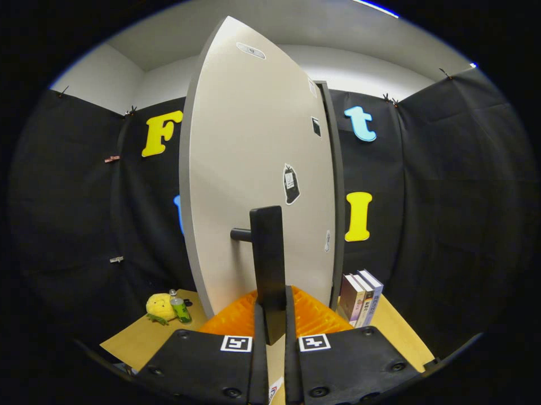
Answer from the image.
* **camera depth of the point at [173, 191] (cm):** 82.3
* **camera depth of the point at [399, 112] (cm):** 82.8
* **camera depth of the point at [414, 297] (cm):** 67.9
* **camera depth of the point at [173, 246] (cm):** 82.4
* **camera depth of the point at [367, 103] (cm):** 86.7
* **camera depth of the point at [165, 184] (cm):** 82.2
